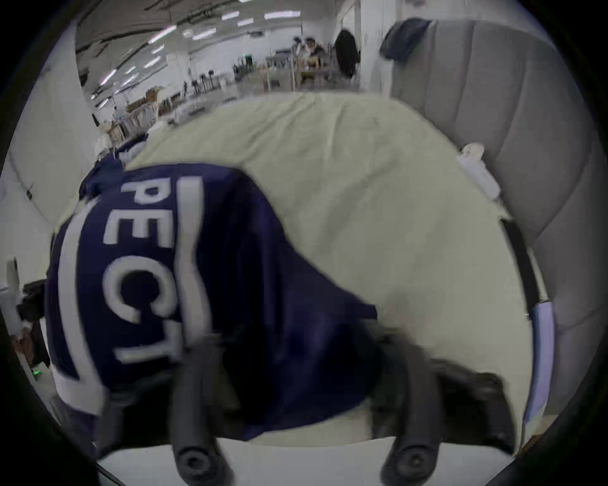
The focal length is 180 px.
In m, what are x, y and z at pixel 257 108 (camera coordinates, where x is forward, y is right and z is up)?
(0.413, -0.135, 0.389)

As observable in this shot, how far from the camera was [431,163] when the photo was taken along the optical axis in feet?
0.71

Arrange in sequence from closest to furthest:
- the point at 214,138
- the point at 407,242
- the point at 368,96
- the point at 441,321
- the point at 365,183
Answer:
the point at 441,321
the point at 407,242
the point at 365,183
the point at 214,138
the point at 368,96

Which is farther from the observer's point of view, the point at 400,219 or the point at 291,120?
the point at 291,120

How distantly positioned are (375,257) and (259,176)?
0.17 m

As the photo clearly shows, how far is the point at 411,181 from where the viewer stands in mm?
193

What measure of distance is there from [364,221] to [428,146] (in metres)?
0.26

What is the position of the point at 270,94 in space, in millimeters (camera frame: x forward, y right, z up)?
(559, -136, 607)

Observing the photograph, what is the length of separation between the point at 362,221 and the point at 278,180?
0.11m

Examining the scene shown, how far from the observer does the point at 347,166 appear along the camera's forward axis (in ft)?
0.69

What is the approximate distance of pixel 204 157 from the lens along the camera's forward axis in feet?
0.86

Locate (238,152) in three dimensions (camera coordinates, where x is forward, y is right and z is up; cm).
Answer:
(25.2, -10.5, 14.6)

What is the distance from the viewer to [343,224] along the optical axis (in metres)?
0.16

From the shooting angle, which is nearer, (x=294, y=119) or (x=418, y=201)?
(x=418, y=201)

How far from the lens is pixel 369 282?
5.12 inches

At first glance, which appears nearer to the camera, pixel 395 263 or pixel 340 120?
pixel 395 263

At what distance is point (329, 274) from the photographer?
13.6cm

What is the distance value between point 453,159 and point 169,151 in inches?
23.91

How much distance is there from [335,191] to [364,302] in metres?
0.12

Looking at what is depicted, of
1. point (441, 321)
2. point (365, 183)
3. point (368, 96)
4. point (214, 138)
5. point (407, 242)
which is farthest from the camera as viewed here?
point (368, 96)

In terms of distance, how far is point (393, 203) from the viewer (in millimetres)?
173

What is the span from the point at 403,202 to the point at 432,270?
0.08 metres

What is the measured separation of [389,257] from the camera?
14.0 cm
